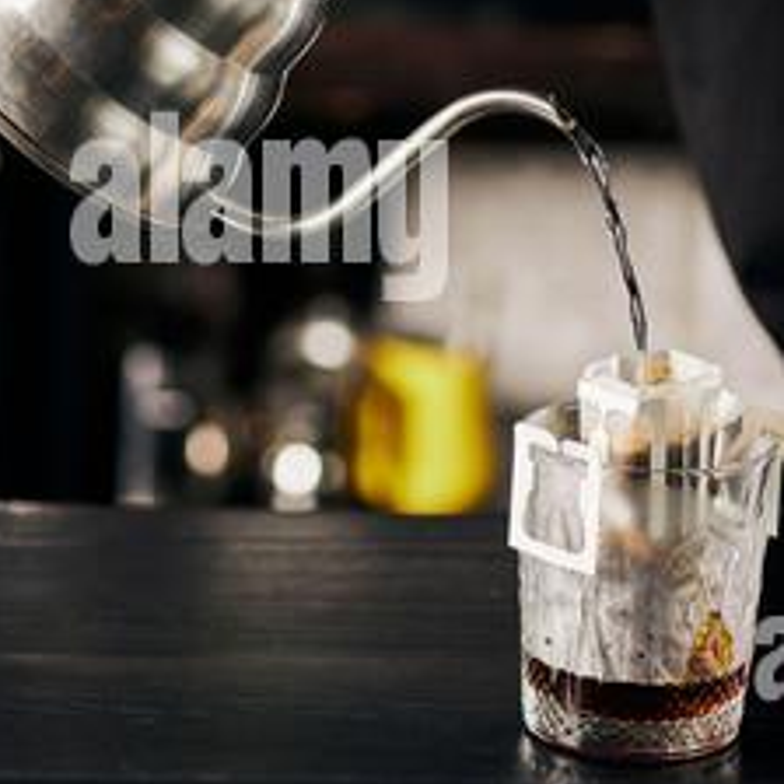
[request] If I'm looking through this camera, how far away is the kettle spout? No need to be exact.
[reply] 1.5 m
